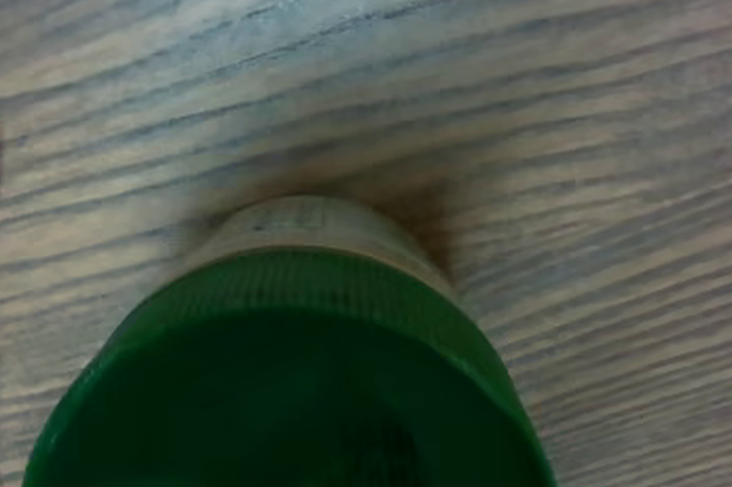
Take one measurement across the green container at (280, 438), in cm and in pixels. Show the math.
Real span ~ 5.2 cm
Endpoints: (41, 438), (534, 438)
Span in the image = 534 - 41 = 493 px
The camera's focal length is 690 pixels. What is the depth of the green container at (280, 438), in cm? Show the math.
Depth = focal length * real span / span in the image = 690 * 5.2 / 493 = 7.3 cm
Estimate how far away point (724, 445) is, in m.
0.17
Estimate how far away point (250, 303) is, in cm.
7.0
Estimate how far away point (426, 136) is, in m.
0.15
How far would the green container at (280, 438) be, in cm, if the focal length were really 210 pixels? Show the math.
Depth = focal length * real span / span in the image = 210 * 5.2 / 493 = 2.2 cm
